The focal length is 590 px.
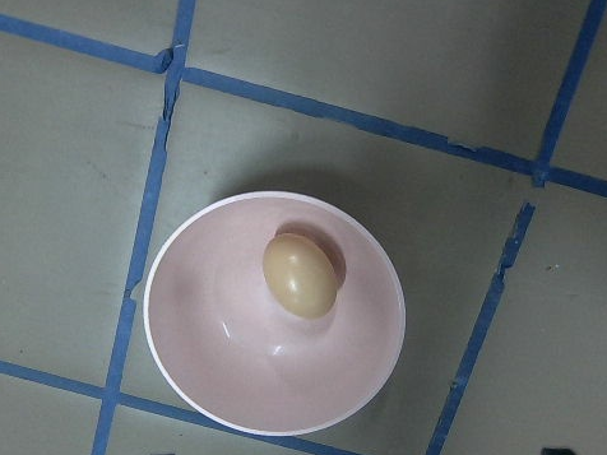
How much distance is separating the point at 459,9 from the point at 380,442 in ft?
0.98

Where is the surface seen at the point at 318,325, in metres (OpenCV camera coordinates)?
(0.010, 0.067, 0.398)

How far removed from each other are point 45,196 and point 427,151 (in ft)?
0.83

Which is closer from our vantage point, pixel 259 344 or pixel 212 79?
pixel 212 79

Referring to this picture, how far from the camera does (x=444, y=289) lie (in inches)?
15.76

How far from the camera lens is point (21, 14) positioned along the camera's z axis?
0.37m

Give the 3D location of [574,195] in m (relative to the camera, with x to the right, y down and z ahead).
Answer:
(0.175, -0.020, 0.381)

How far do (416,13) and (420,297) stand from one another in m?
0.18

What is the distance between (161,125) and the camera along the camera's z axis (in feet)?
1.25

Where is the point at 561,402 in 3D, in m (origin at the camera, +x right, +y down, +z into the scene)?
(0.185, 0.125, 0.416)

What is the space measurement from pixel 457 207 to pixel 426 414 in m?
0.15

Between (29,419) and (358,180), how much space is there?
0.986 feet

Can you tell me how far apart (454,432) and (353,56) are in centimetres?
27.3

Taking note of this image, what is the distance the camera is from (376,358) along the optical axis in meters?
0.36

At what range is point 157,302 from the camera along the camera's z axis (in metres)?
0.34

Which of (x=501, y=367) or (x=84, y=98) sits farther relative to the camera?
(x=501, y=367)

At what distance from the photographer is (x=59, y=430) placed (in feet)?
1.43

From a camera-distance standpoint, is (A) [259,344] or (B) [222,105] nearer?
(B) [222,105]

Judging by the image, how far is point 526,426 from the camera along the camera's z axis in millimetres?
421

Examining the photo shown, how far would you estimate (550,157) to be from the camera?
1.234 feet

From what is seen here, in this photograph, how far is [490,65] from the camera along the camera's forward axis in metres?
0.36
